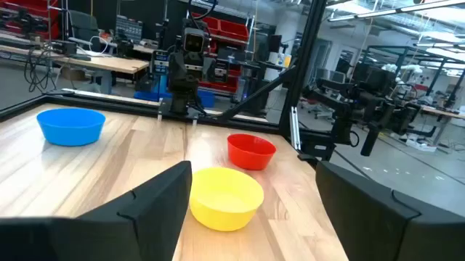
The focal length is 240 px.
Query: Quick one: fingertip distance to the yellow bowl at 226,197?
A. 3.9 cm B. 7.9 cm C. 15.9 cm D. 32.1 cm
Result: D. 32.1 cm
